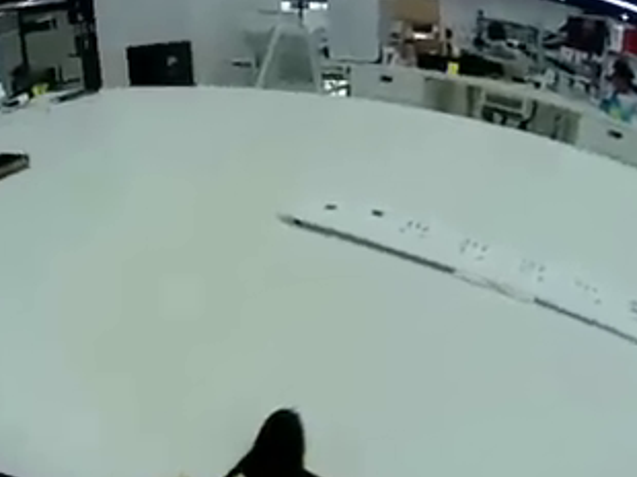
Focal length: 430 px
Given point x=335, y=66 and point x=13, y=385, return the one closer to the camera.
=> Point x=13, y=385
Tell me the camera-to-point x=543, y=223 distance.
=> 33.2 centimeters
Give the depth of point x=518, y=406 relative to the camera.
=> 15.7 centimeters
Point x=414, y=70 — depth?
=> 198.0 centimeters
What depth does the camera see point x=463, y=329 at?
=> 20.1 centimeters
